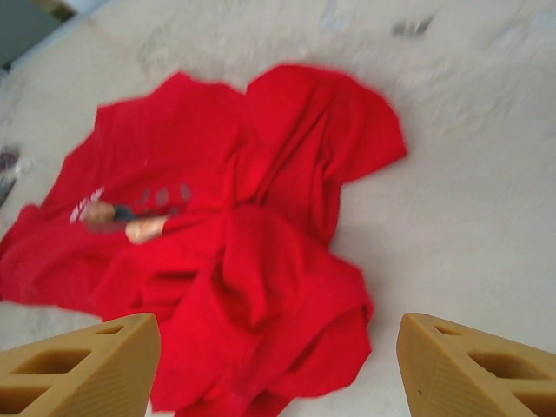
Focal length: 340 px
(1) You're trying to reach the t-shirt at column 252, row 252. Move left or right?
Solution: In this image, the t-shirt at column 252, row 252 sits on the gripper's left.
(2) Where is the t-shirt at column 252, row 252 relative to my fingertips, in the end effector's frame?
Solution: The TCP reaches the t-shirt at column 252, row 252 after a tool-frame translation of 0.7 inches left, 1.9 inches down and 4.2 inches forward.
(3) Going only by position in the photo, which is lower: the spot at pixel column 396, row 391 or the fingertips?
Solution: The spot at pixel column 396, row 391 is lower in the photo.
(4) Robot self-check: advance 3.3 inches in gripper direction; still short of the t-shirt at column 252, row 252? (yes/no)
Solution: yes
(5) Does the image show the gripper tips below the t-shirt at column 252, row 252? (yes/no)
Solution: Yes.
